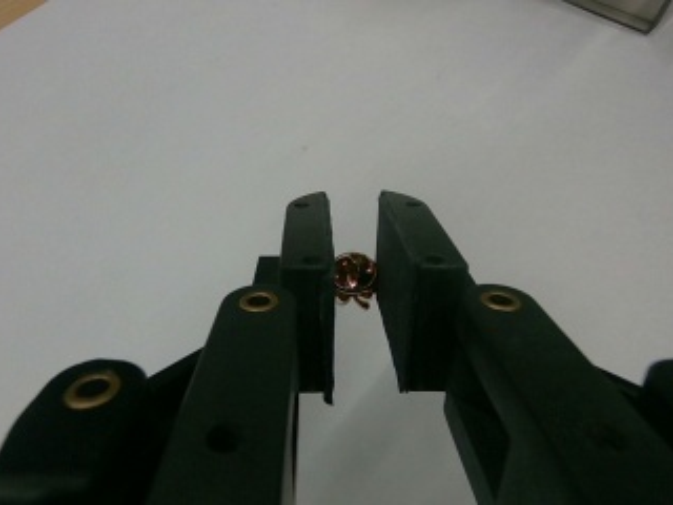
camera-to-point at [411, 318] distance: 3.3 inches
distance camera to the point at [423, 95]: 7.7 inches
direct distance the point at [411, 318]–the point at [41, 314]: 5.7 inches
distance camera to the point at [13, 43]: 10.2 inches
